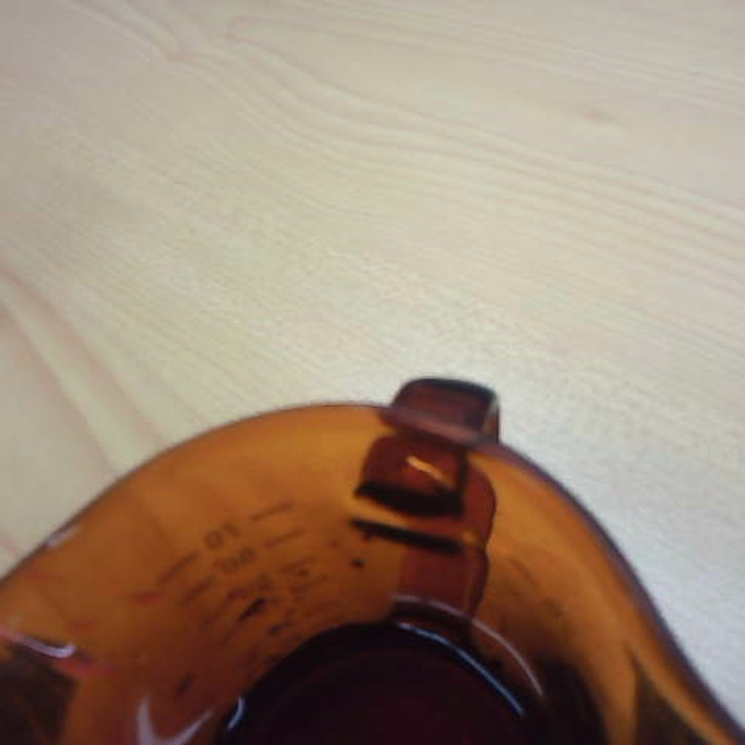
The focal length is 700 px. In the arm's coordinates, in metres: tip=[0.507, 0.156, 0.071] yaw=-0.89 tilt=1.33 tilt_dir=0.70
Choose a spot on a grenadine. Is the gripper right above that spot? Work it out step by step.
Grenadine: pixel (384, 691)
Going straight down, the gripper lands at: (340, 645)
Error right in the image ~ 0.004 m
Error up in the image ~ -0.001 m
Image right, in the arm's axes = (cos(yaw), sin(yaw)) = (cos(-0.89), sin(-0.89)) = (0.629, -0.777)
Image up, in the arm's axes = (-sin(yaw), cos(yaw)) = (0.777, 0.629)
Move = error right * image right + error up * image up = 0.004 * (0.629, -0.777) + (-0.001) * (0.777, 0.629) = (0.002, -0.004) m
Target = tip + move = (0.507, 0.156) + (0.002, -0.004) = (0.509, 0.152) m
Distance to move = sqrt(0.002**2 + (-0.004)**2) = 0.004 m
Lined up (within 0.02 m)? 0.004 < 0.02, so yes
